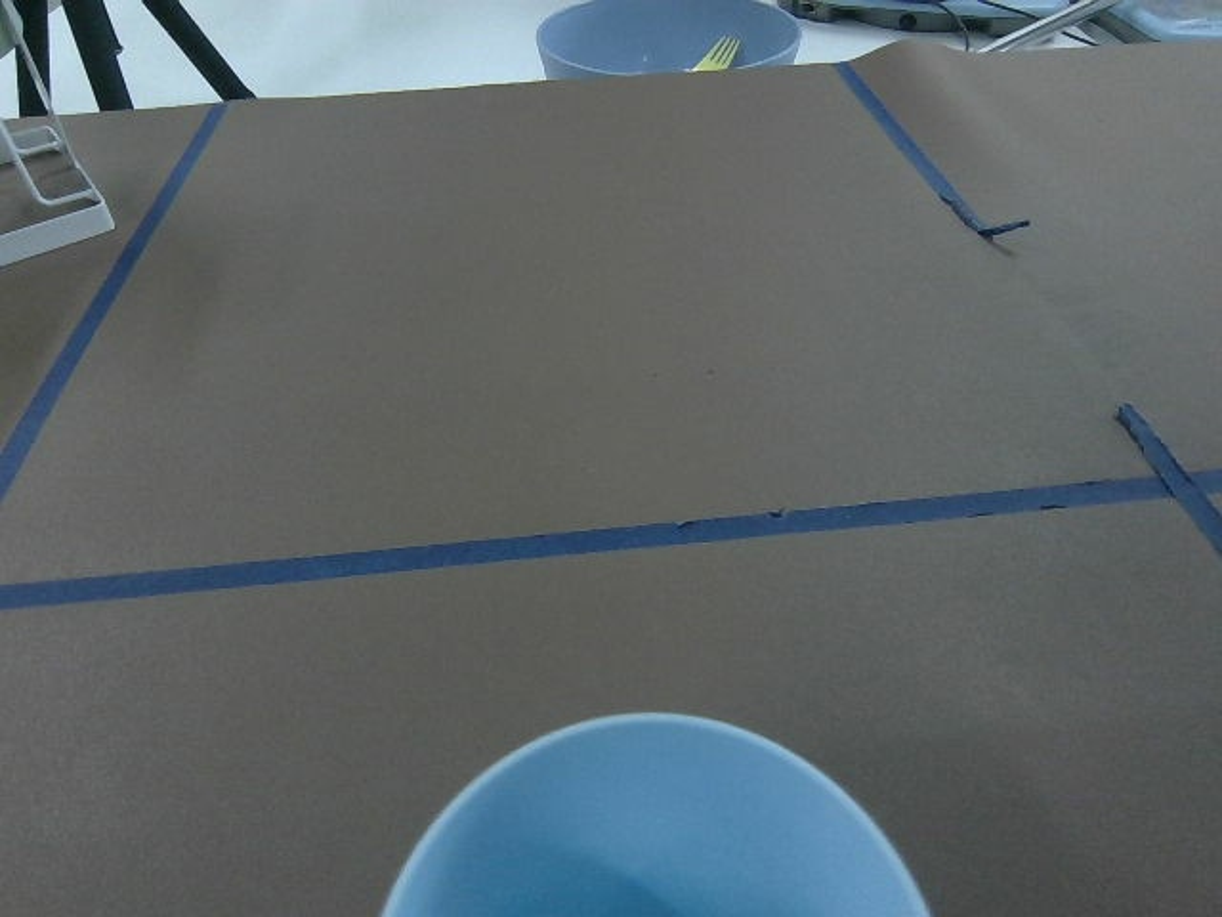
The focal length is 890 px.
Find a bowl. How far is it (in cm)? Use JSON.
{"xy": [600, 37], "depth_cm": 71.3}
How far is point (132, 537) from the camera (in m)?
0.290
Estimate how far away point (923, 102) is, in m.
0.529
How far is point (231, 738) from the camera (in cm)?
23.7
